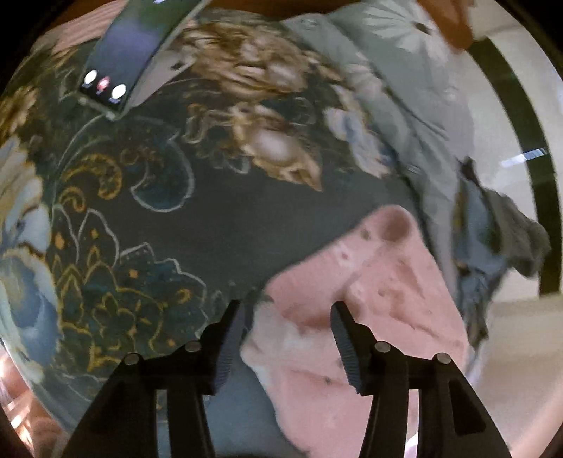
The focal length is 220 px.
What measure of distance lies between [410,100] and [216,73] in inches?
14.24

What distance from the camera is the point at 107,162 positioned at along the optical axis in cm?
12.1

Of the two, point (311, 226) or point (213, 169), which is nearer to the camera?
point (213, 169)

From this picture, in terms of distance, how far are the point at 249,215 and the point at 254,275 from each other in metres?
0.053

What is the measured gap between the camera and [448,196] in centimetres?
33.5

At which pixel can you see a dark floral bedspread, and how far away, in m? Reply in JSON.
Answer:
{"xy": [218, 218], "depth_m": 0.174}

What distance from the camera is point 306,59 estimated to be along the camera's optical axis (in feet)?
0.950

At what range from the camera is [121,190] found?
129 mm

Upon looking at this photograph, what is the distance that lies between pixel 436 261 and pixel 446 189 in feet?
0.514

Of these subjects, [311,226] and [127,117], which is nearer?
[127,117]

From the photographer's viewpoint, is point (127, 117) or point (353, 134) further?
point (353, 134)

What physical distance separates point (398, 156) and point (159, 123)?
0.414 metres

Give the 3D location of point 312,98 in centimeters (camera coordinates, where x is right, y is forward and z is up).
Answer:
(4.4, 27.6, 22.3)

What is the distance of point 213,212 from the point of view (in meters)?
0.172

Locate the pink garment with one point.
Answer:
[369, 317]

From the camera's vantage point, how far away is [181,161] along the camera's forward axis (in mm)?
161

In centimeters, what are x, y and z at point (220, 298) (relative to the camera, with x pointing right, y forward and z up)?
(-5.0, 16.2, -4.3)

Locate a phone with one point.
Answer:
(120, 67)

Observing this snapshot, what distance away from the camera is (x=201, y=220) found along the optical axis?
0.541 feet

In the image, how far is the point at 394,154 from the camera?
0.375 meters
